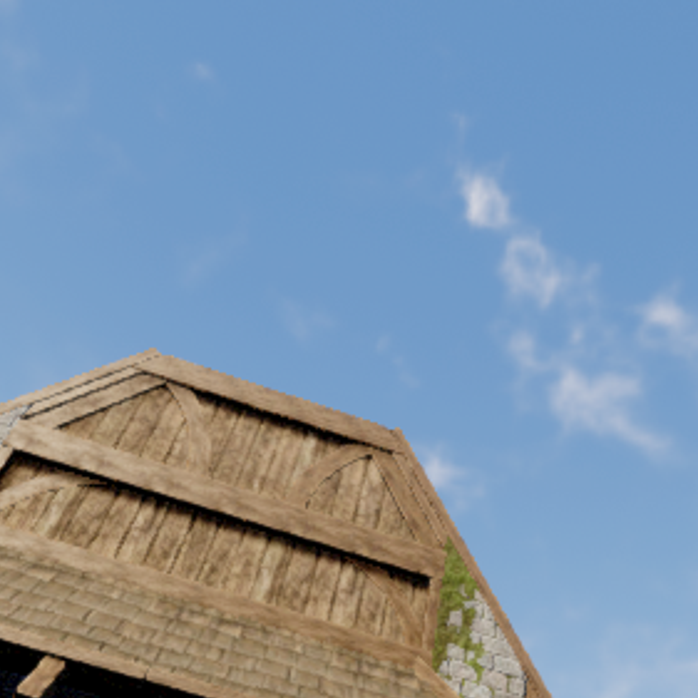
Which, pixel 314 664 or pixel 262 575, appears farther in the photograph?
pixel 262 575

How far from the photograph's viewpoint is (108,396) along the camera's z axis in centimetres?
868

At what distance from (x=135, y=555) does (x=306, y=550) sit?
5.37ft

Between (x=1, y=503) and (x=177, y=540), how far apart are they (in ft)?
5.27

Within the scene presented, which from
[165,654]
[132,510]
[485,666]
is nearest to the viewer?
[165,654]

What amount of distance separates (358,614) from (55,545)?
9.25 ft

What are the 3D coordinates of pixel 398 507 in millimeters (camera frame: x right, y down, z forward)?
(542, 1786, 8472)

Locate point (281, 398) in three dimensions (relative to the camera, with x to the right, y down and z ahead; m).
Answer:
(-0.77, 0.66, 9.27)

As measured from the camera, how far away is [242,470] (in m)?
8.38

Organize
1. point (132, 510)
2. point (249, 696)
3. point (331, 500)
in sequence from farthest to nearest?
point (331, 500), point (132, 510), point (249, 696)

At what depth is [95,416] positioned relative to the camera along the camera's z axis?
334 inches

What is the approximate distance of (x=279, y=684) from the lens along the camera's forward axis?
5.87m

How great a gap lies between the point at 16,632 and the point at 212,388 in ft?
13.2

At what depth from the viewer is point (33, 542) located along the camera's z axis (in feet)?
22.9

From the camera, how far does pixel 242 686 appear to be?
5717 mm

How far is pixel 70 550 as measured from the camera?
7.00m

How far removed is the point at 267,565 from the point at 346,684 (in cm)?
163

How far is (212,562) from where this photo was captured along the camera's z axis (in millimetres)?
7365

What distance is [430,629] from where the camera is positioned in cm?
724

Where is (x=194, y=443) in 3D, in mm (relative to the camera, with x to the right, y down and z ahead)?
(-1625, 1072, 8469)

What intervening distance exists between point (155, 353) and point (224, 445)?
1469mm

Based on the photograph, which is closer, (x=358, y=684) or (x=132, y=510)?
(x=358, y=684)
